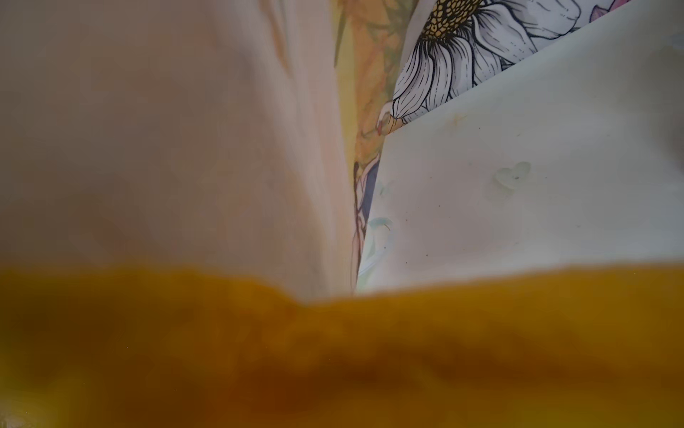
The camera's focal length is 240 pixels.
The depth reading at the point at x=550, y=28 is 299 mm.
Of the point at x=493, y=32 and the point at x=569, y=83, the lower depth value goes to the point at x=569, y=83.
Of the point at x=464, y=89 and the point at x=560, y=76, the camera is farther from the point at x=464, y=89.
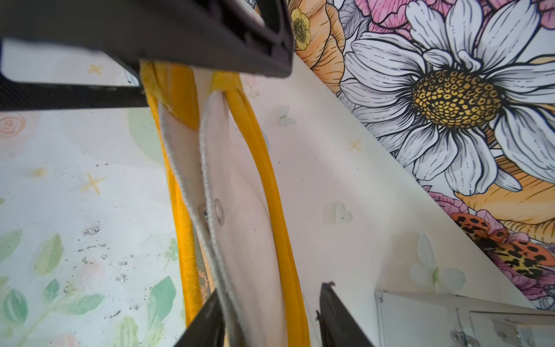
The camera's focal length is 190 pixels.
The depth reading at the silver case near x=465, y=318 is 172 mm.
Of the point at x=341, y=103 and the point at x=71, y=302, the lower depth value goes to the point at x=71, y=302.
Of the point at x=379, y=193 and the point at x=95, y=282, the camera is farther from the point at x=379, y=193.
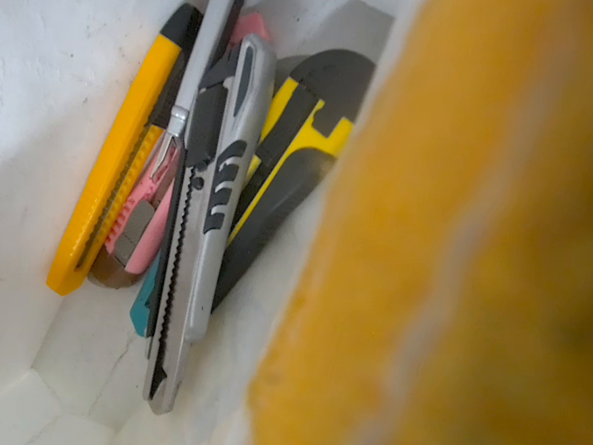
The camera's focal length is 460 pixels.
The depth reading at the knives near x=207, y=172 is 241 mm.
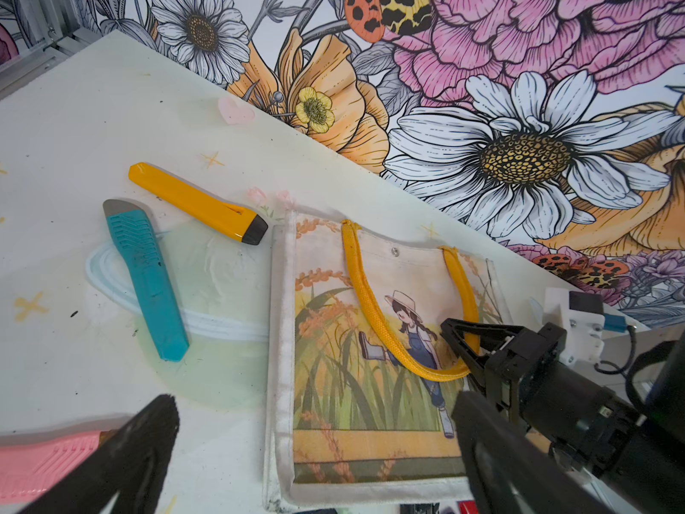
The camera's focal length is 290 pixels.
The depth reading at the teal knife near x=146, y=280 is 238 mm.
